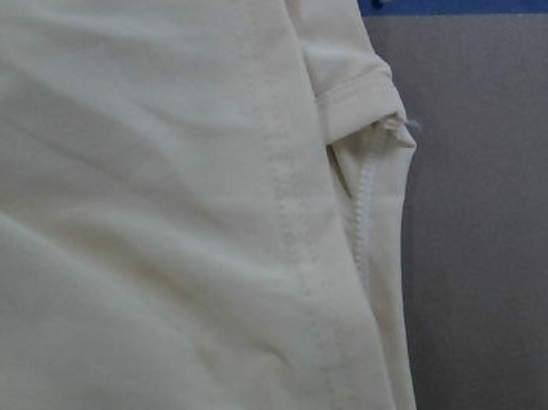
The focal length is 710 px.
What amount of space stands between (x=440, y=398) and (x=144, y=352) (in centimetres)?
9.8

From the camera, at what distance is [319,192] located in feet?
0.794

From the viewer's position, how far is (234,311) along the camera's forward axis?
235mm

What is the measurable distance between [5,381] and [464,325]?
0.494 ft

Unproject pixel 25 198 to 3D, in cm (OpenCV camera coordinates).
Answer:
(-8.3, -0.2, 24.9)

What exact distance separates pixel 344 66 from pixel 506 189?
2.81 inches

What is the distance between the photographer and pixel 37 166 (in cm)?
24.9

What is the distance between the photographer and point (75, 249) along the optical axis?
0.246 meters

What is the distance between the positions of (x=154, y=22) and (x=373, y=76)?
80mm

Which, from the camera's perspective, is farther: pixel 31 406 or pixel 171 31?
pixel 171 31

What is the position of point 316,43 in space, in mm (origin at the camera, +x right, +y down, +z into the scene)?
(15, -58, 252)

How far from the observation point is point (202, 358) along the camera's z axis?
0.765 feet

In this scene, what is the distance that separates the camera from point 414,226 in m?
0.240

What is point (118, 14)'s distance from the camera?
0.257 meters

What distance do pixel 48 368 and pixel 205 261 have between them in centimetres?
6.1

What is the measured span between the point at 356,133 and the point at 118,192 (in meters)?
0.084

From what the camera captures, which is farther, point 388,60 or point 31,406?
point 388,60

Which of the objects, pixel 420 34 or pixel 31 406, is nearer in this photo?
pixel 31 406

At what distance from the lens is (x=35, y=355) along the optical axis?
0.240m

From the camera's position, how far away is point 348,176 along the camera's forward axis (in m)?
0.246

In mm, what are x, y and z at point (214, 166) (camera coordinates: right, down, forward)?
(-20, -13, 249)
